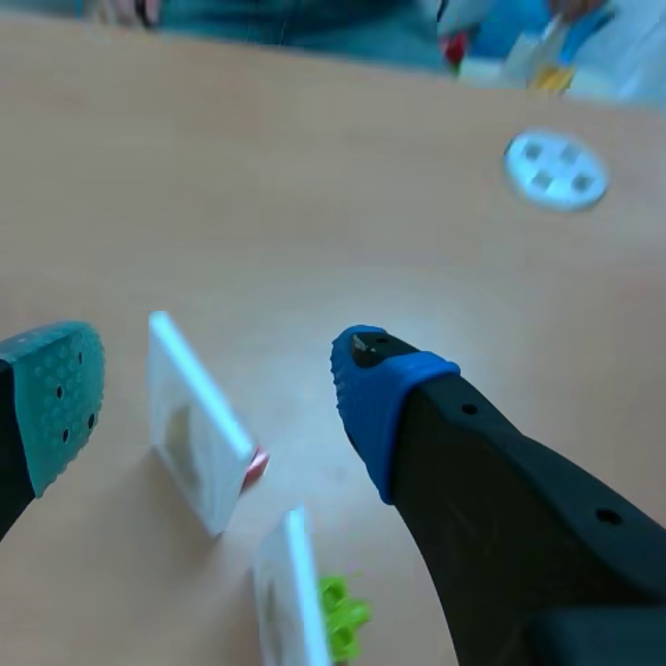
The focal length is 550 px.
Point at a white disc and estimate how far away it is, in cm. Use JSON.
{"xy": [554, 169], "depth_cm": 41.7}
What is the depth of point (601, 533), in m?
0.064
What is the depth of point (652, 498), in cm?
28.8
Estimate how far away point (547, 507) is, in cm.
7.0
